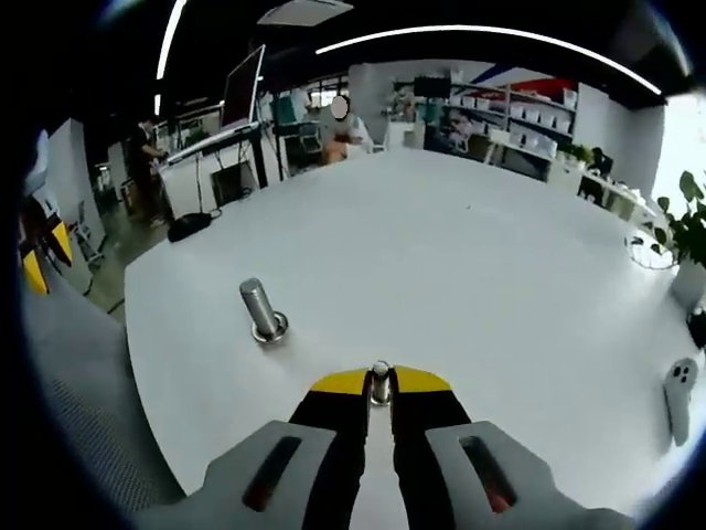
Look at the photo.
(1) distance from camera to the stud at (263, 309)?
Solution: It's 17.1 cm away.
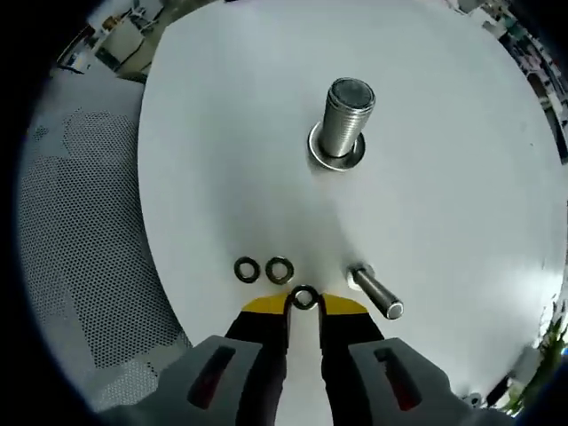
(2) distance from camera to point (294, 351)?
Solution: It's 12.2 cm away.
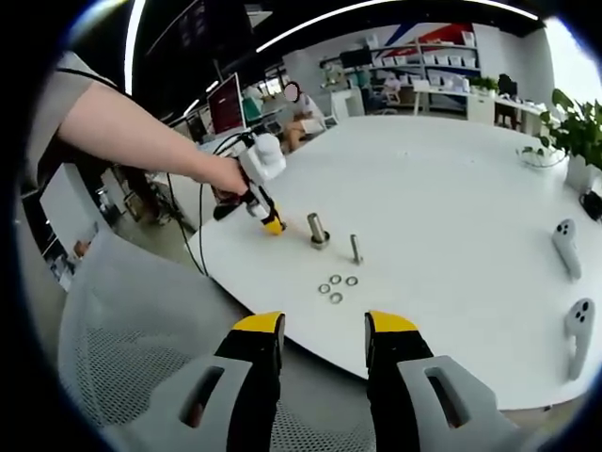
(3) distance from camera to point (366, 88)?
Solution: It's 350.2 cm away.
